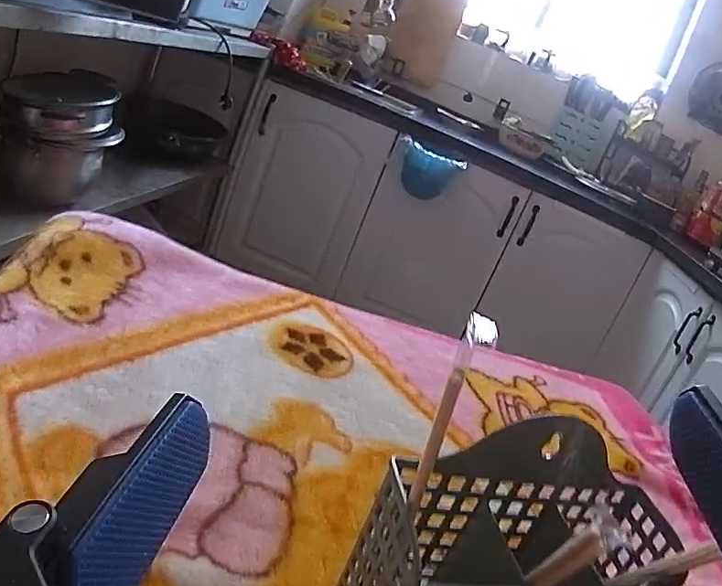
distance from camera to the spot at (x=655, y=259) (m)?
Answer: 1.475 m
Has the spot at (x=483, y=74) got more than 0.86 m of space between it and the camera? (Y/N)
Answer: Y
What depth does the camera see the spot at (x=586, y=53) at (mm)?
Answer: 1938 mm
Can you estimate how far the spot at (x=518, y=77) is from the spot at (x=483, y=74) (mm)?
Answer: 133 mm
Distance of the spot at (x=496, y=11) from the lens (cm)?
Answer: 195.0 cm
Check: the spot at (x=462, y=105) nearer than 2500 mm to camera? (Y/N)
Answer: Y
